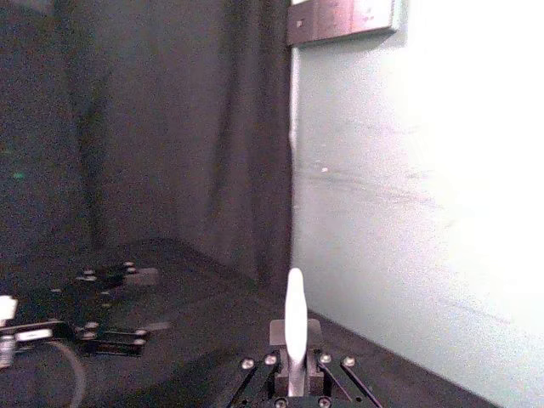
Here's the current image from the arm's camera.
(1) Is point 161,269 more distant from the camera than 1000 mm?
Solution: no
(2) So how far is point 384,19 from point 218,331, in mm? Roughly is fine. Digits only.
Solution: 636
(3) Tell me the distance between the camera and point 197,218. Use mm. Roughly is fine. Digits only.
Solution: 876
